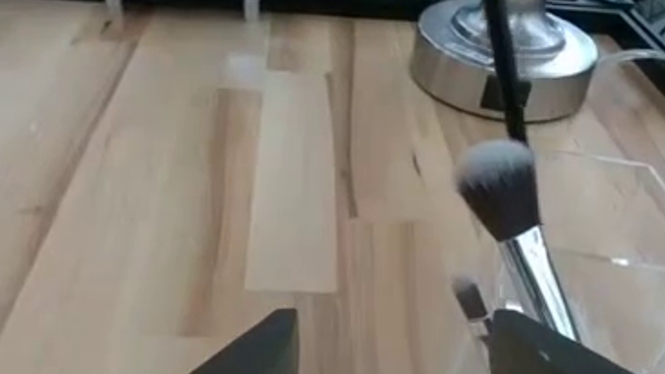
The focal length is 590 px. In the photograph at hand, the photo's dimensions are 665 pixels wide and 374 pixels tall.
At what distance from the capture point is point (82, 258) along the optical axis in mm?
263

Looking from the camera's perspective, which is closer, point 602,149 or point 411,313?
point 411,313

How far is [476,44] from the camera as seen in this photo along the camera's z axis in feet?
1.28

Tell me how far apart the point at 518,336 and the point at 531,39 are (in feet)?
1.10

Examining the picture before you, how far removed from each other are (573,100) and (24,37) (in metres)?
0.38

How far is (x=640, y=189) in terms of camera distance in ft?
1.10

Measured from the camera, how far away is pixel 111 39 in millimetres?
433

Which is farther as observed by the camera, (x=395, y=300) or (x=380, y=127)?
(x=380, y=127)

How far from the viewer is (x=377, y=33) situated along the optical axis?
476 millimetres

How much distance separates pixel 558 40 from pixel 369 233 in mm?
206

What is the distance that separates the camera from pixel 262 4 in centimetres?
48.8

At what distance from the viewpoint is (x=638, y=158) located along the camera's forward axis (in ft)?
1.19

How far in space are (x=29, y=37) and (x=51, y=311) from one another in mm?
261

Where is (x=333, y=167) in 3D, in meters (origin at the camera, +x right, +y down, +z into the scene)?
(0.001, -0.010, 0.330)

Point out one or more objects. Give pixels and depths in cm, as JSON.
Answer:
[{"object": "silver ferrule", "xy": [540, 280], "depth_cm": 16.5}]

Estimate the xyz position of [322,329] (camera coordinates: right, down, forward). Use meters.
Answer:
(-0.004, 0.059, 0.241)

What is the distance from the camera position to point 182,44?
0.43m
